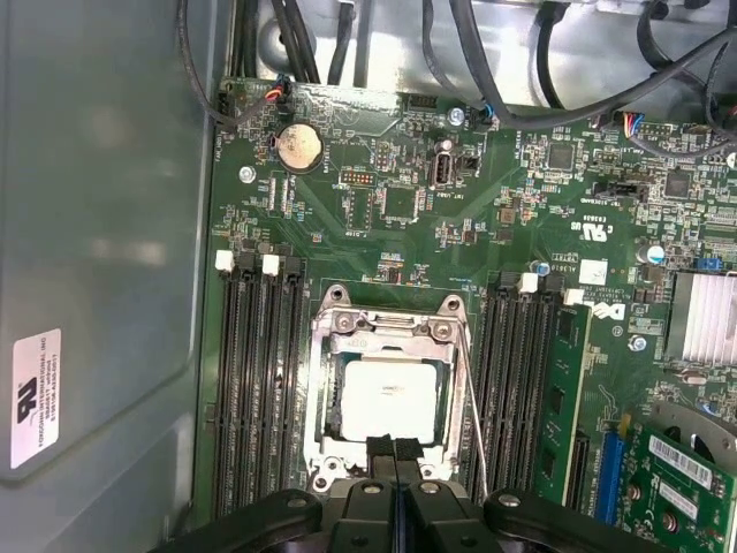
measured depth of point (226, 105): 205 millimeters.
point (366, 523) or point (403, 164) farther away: Point (403, 164).
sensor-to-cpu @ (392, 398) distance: 216 millimeters.
